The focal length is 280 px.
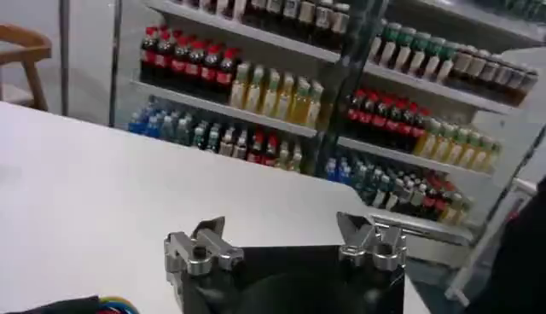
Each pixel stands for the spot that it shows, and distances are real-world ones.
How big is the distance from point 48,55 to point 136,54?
17.92 inches

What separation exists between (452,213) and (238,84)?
4.440 feet

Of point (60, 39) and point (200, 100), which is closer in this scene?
point (200, 100)

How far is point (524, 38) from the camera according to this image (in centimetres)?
132.3

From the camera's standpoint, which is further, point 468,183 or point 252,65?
point 468,183

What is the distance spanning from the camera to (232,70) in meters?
1.295

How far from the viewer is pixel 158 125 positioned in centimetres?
135.8

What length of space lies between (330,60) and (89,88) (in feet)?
5.225

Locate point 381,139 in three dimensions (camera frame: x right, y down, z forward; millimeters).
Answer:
(539, -118, 1442)

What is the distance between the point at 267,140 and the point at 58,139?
3.376 ft

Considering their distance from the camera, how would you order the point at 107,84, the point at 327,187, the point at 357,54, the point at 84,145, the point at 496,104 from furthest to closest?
1. the point at 107,84
2. the point at 496,104
3. the point at 357,54
4. the point at 327,187
5. the point at 84,145

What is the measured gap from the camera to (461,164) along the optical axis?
1.472 m

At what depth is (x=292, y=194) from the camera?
1.861ft

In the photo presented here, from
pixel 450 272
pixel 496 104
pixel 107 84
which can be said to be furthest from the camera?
pixel 107 84

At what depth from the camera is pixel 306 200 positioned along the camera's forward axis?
0.566 meters

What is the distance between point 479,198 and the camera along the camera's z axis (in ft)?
6.301

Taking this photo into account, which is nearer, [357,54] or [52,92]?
[357,54]

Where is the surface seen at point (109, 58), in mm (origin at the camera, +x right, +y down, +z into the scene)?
(-1059, -661, 1778)

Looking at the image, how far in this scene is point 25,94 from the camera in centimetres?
138.8

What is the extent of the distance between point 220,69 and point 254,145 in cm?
38.5

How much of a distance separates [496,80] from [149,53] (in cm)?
161.3

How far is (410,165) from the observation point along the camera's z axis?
5.503 feet

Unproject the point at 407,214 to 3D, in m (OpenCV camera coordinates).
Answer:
(0.725, 0.287, 1.556)
